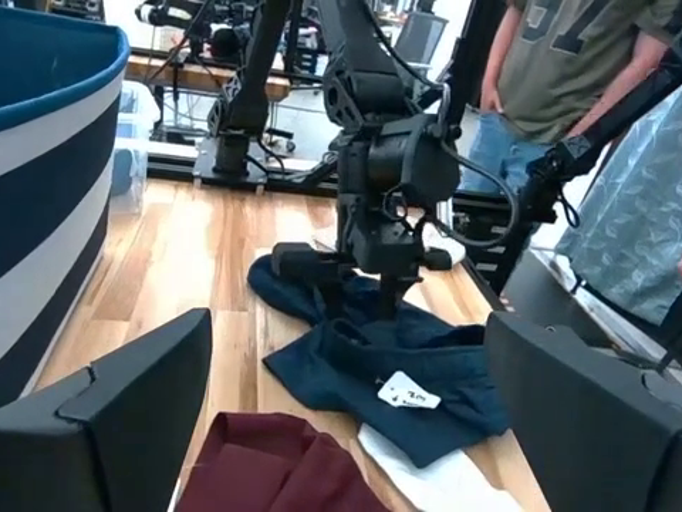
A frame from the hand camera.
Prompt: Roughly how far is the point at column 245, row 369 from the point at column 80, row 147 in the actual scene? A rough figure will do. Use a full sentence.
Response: The point at column 245, row 369 and the point at column 80, row 147 are 26 centimeters apart.

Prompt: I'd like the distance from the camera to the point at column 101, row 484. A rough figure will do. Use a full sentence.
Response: From the lens, the point at column 101, row 484 is about 6 centimeters away.

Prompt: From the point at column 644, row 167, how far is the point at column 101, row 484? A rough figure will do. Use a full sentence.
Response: Going straight from the point at column 644, row 167 to the point at column 101, row 484 covers 304 centimeters.

